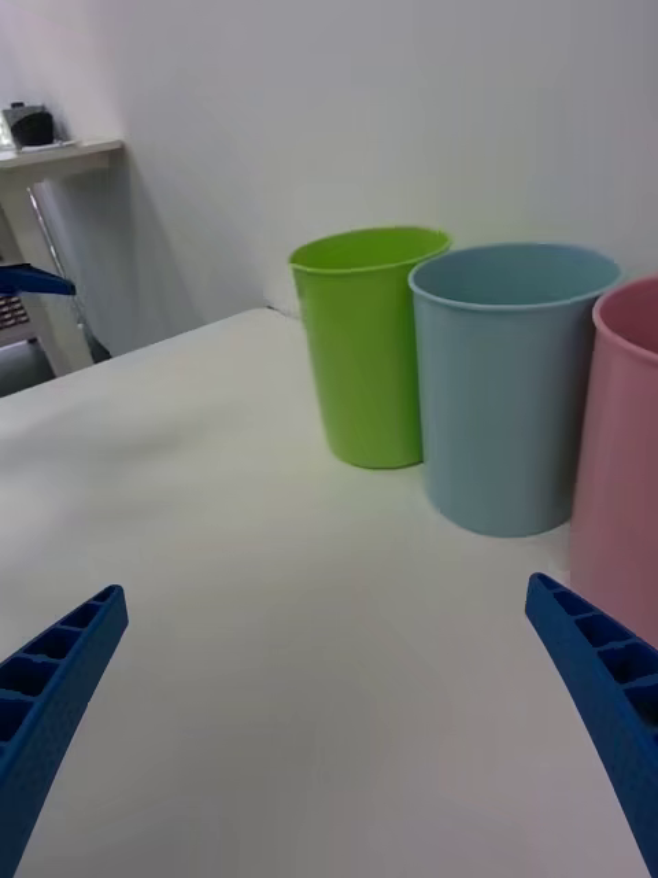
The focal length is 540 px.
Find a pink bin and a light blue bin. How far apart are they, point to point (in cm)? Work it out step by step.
Pink bin: at (624, 453), depth ≈ 32.7 cm
Light blue bin: at (509, 386), depth ≈ 39.8 cm
Gap in the image plane ≈ 6.7 cm
Depth gap = 39.8 − 32.7 = 7.1 cm
Straight-line distance = √(gap in the image plane² + depth gap²) = √(6.7² + 7.1²) = 9.8 cm
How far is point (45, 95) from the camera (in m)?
1.703
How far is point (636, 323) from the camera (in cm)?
37.9
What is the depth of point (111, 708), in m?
0.394
